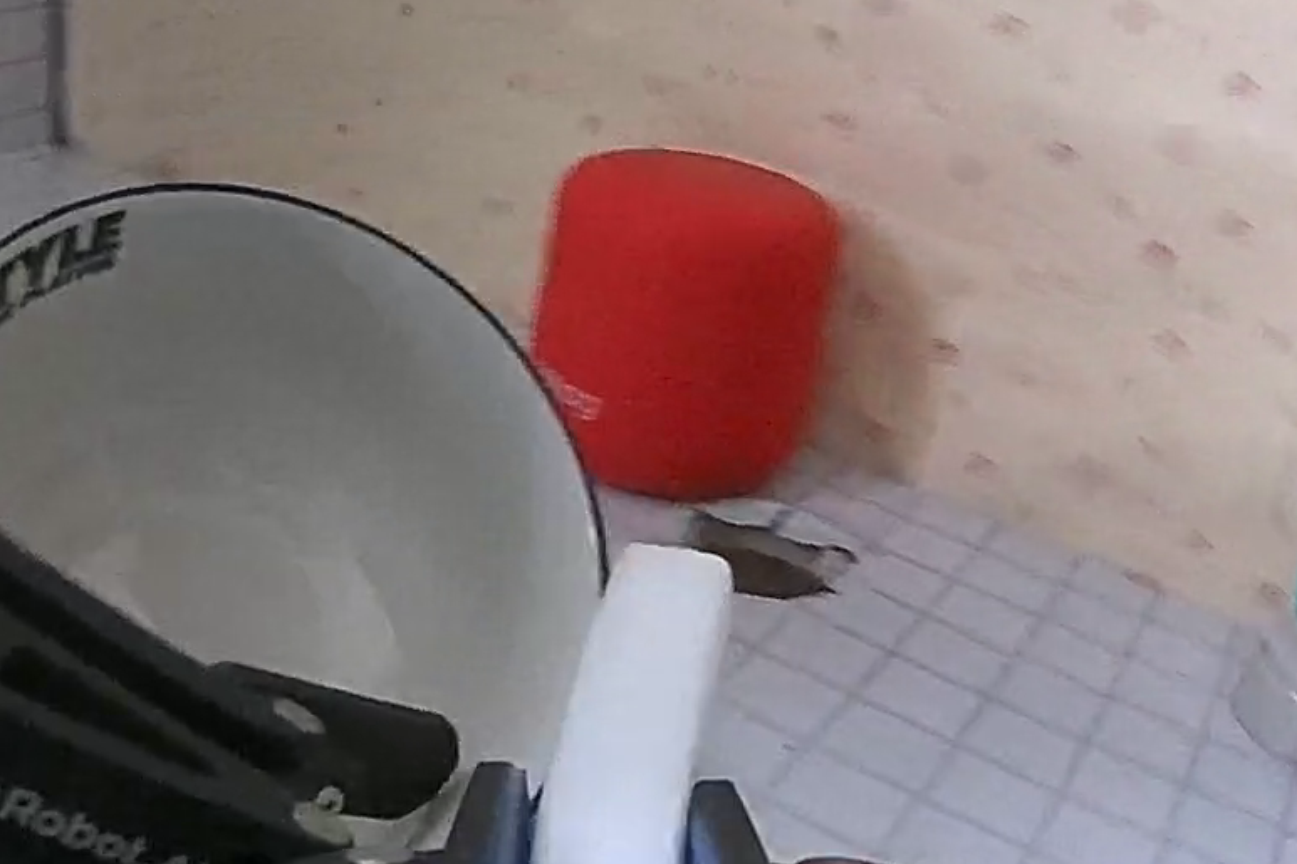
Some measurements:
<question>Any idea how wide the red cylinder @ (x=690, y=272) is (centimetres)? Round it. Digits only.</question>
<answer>7</answer>
